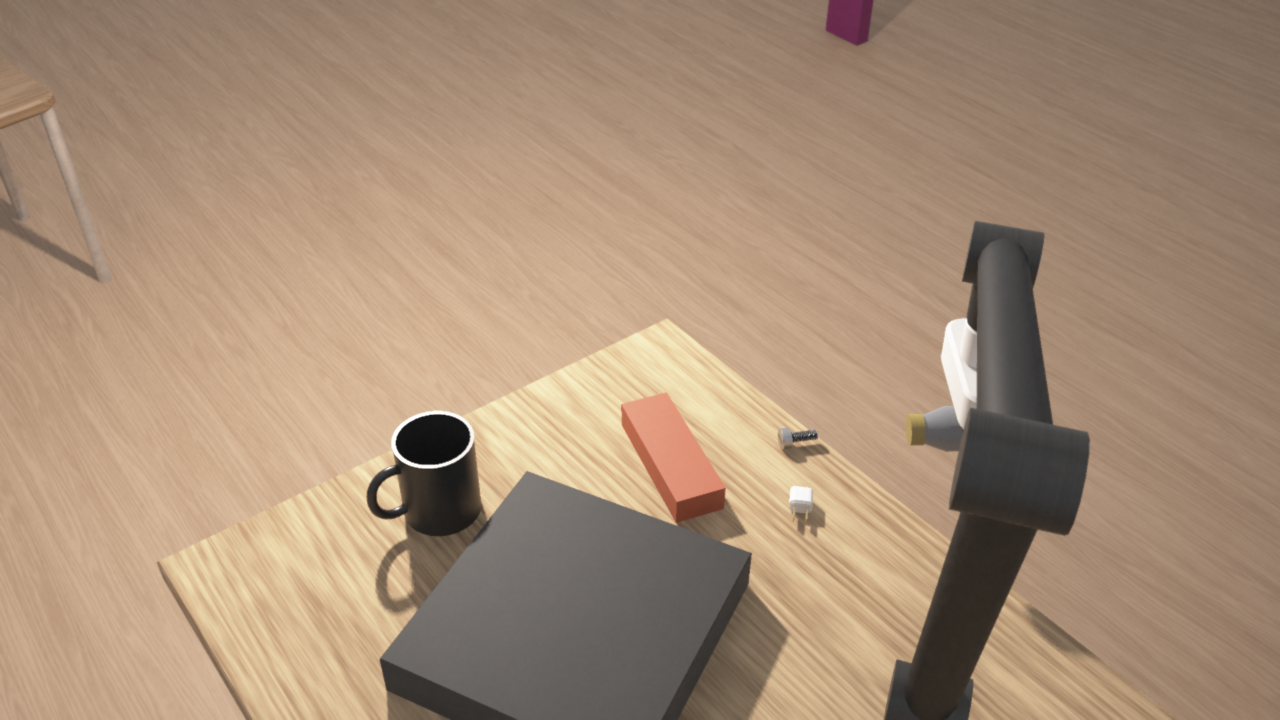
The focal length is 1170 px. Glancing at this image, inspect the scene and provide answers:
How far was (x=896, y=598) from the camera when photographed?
1.11 metres

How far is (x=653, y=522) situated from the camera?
111.9 cm

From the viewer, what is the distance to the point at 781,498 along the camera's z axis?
3.966 feet

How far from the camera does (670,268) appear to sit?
2715mm

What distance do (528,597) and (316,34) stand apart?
3019 mm

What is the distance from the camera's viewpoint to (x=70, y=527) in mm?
2092

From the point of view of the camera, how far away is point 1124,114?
10.835ft

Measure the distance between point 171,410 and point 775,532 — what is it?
1.57 m

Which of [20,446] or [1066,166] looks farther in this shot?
[1066,166]

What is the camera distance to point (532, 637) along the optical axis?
1016 mm

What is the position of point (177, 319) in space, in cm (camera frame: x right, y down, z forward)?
(-100.7, -8.8, 255.3)

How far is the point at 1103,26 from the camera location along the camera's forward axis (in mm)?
3750

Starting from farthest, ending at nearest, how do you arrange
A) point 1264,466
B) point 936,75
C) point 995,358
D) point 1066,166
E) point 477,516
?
point 936,75, point 1066,166, point 1264,466, point 477,516, point 995,358

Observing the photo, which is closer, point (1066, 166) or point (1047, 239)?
point (1047, 239)

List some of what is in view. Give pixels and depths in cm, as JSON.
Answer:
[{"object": "block", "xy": [672, 457], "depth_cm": 120.9}, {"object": "bolt", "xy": [794, 437], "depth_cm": 125.8}]

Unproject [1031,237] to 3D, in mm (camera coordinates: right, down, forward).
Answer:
(319, -100, 956)

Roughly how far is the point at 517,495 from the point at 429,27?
2868 millimetres

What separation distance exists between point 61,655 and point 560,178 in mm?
1639
